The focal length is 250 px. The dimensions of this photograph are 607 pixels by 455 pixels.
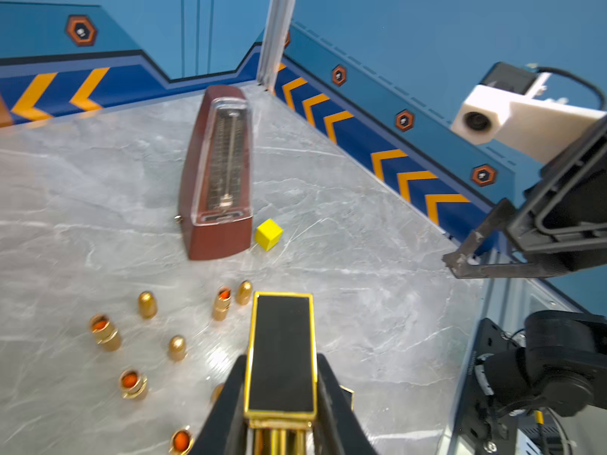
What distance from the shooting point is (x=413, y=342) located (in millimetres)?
397

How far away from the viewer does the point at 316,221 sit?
0.471 m

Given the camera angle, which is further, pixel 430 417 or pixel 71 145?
pixel 71 145

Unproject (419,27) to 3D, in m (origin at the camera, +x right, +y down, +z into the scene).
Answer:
(0.226, -0.369, 0.518)

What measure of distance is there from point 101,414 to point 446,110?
700 millimetres

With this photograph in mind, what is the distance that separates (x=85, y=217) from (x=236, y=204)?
0.696ft

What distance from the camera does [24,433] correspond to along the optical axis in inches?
7.92

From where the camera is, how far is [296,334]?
0.288 ft

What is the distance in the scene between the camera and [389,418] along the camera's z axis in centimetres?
32.3

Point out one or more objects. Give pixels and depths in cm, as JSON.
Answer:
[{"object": "lipstick", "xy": [282, 346], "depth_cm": 8.4}]

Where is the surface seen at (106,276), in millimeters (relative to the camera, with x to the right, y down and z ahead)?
(-240, 56, 292)

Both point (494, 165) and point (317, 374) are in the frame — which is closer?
point (317, 374)

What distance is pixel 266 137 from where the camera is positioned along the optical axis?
56.7cm

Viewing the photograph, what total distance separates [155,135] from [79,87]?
0.505 ft

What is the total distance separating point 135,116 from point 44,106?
0.140 m

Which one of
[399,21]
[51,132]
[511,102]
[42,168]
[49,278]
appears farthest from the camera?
[399,21]

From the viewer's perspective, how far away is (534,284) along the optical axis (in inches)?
23.03

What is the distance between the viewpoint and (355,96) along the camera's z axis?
64.6 centimetres
